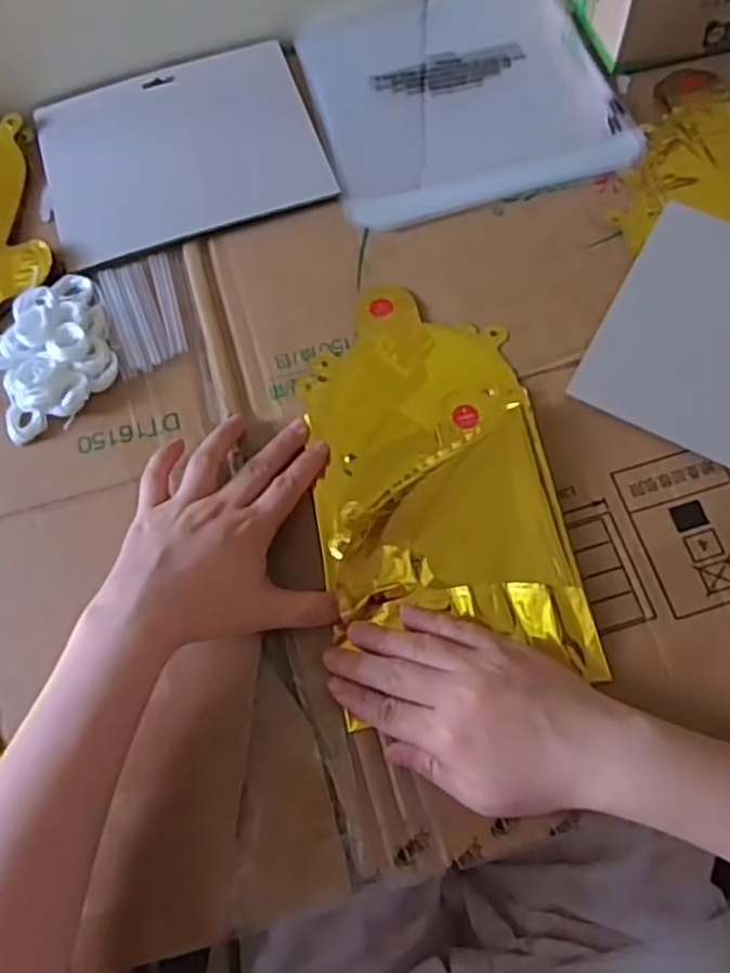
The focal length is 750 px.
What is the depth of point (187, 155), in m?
0.529
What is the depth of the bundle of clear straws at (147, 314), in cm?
48.8
